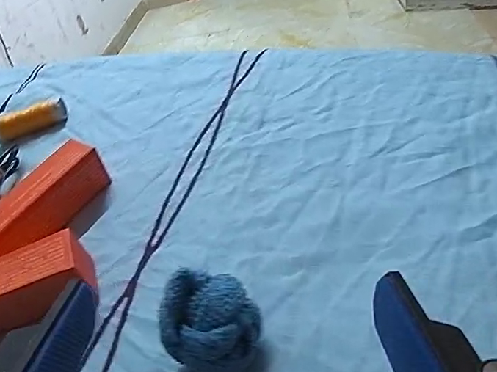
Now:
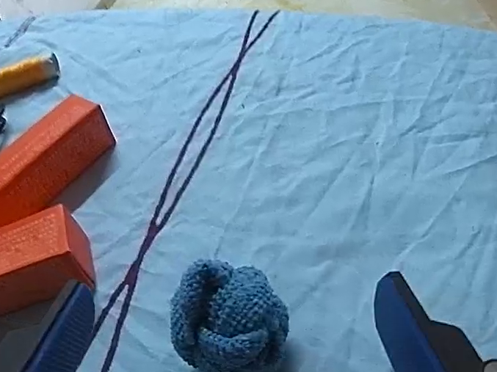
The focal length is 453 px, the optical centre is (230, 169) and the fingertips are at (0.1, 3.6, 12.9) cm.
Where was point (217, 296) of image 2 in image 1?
[194, 297]
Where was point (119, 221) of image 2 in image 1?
[119, 243]
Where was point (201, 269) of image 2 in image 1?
[181, 275]
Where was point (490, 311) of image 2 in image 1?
[452, 307]
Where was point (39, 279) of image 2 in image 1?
[48, 294]
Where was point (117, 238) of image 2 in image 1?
[117, 258]
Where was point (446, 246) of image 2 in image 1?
[410, 252]
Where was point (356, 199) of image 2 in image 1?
[327, 216]
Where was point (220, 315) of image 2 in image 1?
[197, 314]
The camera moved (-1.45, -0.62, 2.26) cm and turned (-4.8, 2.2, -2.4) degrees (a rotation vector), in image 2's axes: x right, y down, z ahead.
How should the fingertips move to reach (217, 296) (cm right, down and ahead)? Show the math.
In image 1: (194, 297)
Lens distortion: small
With the camera's turn undone = (194, 297) rotated by (4.8, -2.2, 2.4) degrees = (173, 255)
Disparity in x = 173 - 217 = -44 px
Pixels from centre = 173 - 230 = -57 px
Depth = (focal length * move right - pixels from centre * move ahead) / disparity = (453 * (-1.45) - (-57) * 2.26) / (-44) = (-656.85 - (-128.82)) / (-44) = -528.03 / (-44) = 12.0 cm
Right of the camera = (x - centre x) * depth / focal length = (217 - 230) * 12.0 / 453 = -0.3 cm
Down from the camera = (y - centre y) * depth / focal length = (296 - 169) * 12.0 / 453 = 3.4 cm
Offset = (right, down, depth) - fingertips = (-0.3, 3.4, 12.0) - (0.1, 3.6, 12.9) = (-0.4, -0.2, -0.9) cm
Would the fingertips close on that exact spot? yes
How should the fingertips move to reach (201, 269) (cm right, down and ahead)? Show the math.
In image 1: (181, 275)
Lens distortion: small
With the camera's turn undone = (181, 275) rotated by (4.8, -2.2, 2.4) degrees = (161, 234)
Disparity in x = 161 - 201 = -40 px
Pixels from centre = 161 - 230 = -69 px
Depth = (focal length * move right - pixels from centre * move ahead) / disparity = (453 * (-1.45) - (-69) * 2.26) / (-40) = (-656.85 - (-155.94)) / (-40) = -500.91 / (-40) = 12.5 cm
Right of the camera = (x - centre x) * depth / focal length = (201 - 230) * 12.5 / 453 = -0.8 cm
Down from the camera = (y - centre y) * depth / focal length = (269 - 169) * 12.5 / 453 = 2.8 cm
Offset = (right, down, depth) - fingertips = (-0.8, 2.8, 12.5) - (0.1, 3.6, 12.9) = (-0.9, -0.8, -0.4) cm
Would the fingertips close on that exact spot? yes
